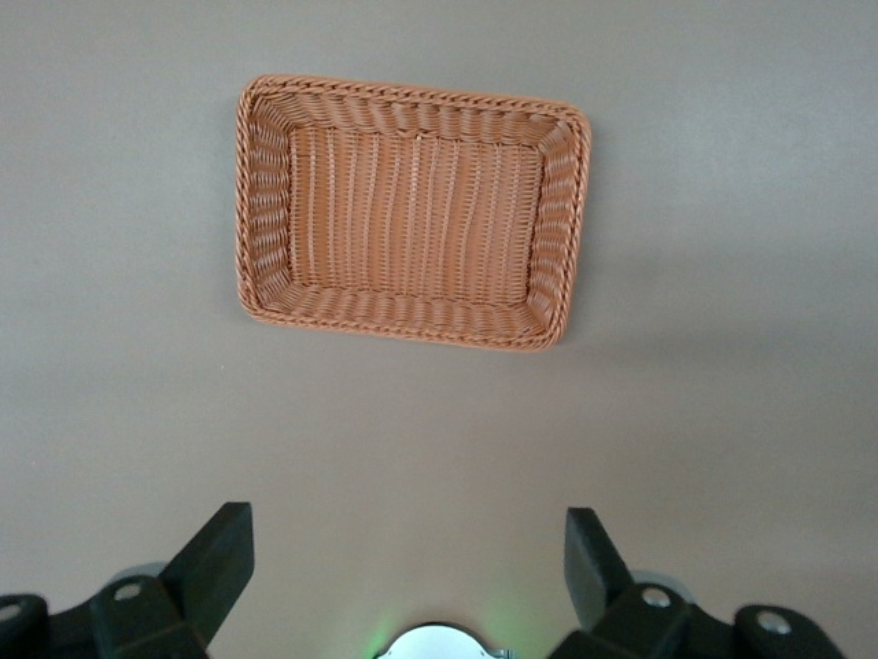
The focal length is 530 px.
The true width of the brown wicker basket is 24.2 centimeters.
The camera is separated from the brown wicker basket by 58.3 centimeters.
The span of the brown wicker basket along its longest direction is 34.1 centimeters.
